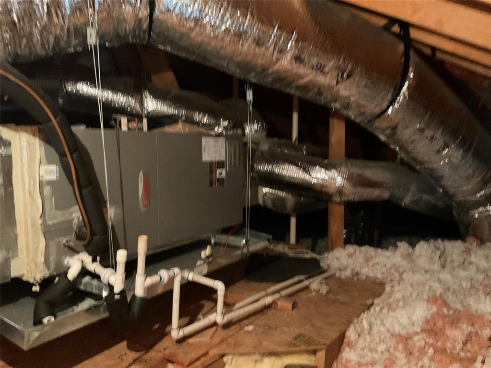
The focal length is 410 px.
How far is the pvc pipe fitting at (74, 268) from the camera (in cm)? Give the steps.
Opposite edges: (72, 256), (72, 281)
Physical size ≈ 8.6 cm
Apparent size = 281 - 256 = 25 px
Distance = focal length · physical size / apparent size = 410 · 8.6 / 25 = 141.0 cm
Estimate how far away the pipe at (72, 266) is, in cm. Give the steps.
Opposite edges: (71, 256), (71, 281)
Physical size ≈ 8.5 cm
Apparent size = 281 - 256 = 25 px
Distance = focal length · physical size / apparent size = 410 · 8.5 / 25 = 139.4 cm
